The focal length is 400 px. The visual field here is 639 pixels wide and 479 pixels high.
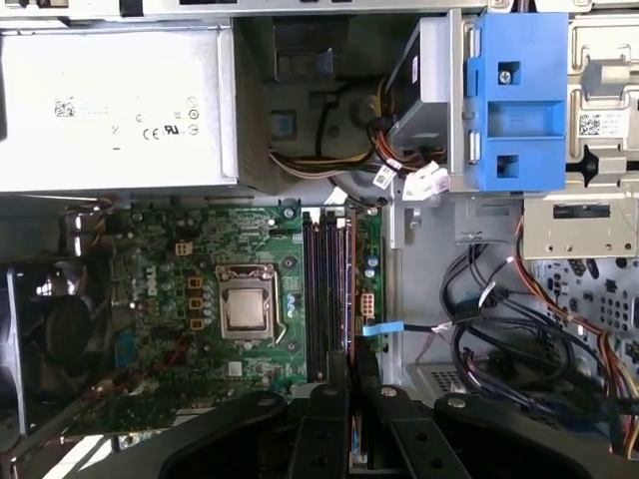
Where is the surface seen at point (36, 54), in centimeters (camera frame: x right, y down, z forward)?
(-14.0, -9.4, 19.3)

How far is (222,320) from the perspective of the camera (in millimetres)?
344

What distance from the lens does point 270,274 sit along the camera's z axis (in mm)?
345

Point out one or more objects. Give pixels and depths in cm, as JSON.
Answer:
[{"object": "processor socket", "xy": [245, 304], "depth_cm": 34.4}, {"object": "blue drive bracket", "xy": [514, 100], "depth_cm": 18.3}]

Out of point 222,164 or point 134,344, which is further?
point 134,344

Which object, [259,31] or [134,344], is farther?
[134,344]

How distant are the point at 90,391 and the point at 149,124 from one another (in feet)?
0.80

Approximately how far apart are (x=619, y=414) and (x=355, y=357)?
173mm

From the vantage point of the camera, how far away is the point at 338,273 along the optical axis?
1.110ft

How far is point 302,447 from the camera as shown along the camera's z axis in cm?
8.3

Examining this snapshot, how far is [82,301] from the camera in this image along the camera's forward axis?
0.27 metres

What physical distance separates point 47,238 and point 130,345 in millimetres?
130

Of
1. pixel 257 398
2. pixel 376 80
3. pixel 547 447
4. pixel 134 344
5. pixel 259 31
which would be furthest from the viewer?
pixel 134 344

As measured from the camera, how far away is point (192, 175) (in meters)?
0.20

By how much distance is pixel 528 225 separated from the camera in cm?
19.7

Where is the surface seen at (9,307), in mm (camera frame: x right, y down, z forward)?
(-168, 35, 211)

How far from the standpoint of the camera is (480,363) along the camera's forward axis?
350mm

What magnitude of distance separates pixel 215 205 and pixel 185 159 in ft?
0.49
